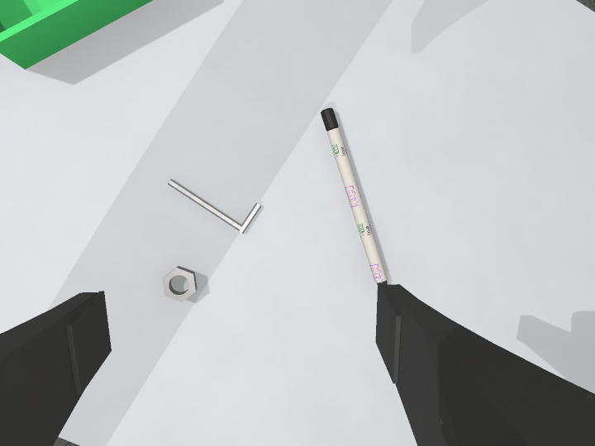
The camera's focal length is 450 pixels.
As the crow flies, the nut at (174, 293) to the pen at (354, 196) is 13 cm.
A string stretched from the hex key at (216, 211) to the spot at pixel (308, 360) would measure 12 cm.
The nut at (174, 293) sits 28 cm from the camera.
